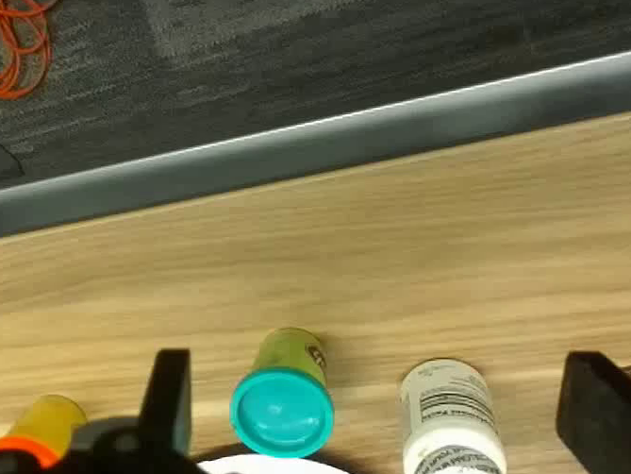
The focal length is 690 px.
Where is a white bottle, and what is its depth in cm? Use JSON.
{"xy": [456, 465], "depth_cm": 29.5}
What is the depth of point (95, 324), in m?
0.39
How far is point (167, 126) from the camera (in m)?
1.42
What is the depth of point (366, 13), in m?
1.23
